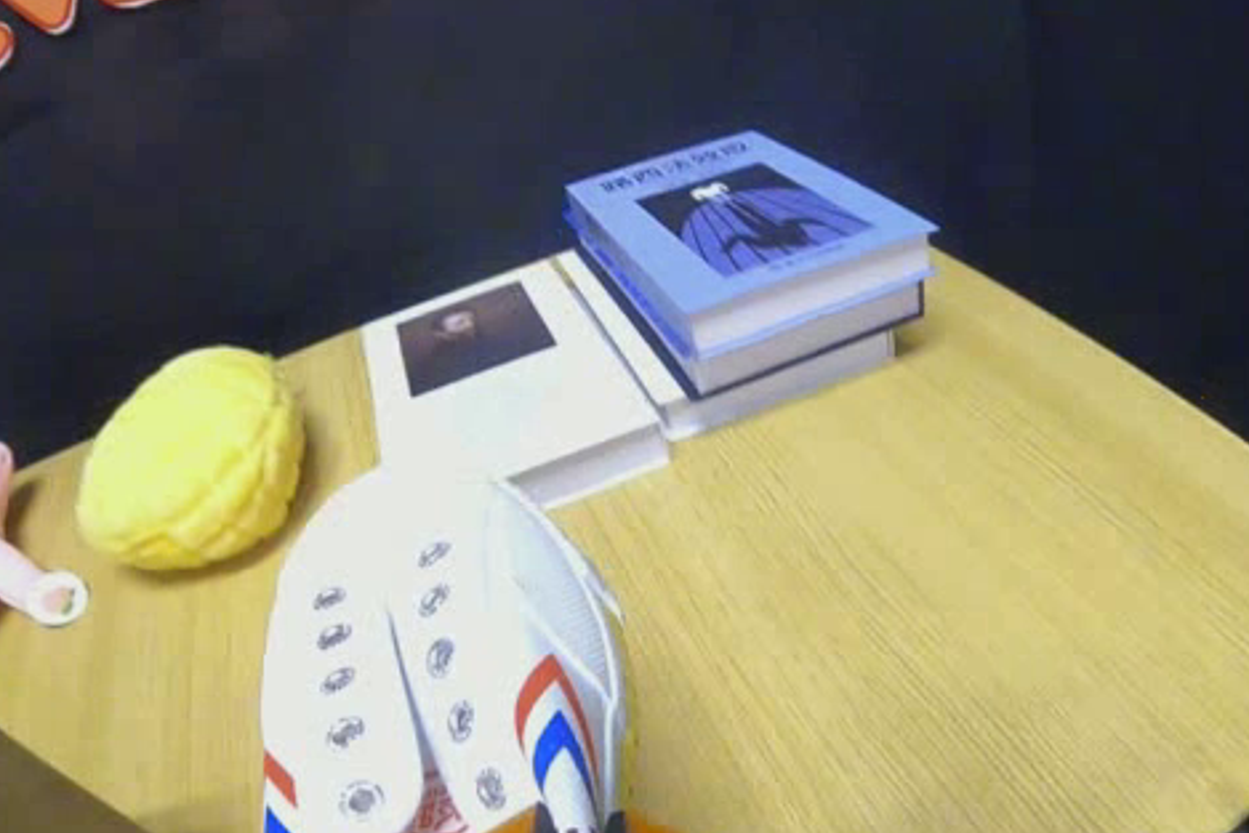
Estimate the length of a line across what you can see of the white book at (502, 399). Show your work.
True span ~ 16.1 cm
Opposite edges: (379, 448), (617, 355)
Span in pixels = sqrt((617 - 379)**2 + (448 - 355)**2) = 256 px
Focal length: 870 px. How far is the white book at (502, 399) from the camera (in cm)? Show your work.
Depth = focal length * true span / span in pixels = 870 * 16.1 / 256 = 54.7 cm
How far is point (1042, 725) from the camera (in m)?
0.30
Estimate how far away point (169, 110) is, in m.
0.65
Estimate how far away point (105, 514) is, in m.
0.47
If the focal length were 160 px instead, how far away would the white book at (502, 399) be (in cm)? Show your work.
Depth = focal length * true span / span in pixels = 160 * 16.1 / 256 = 10.1 cm
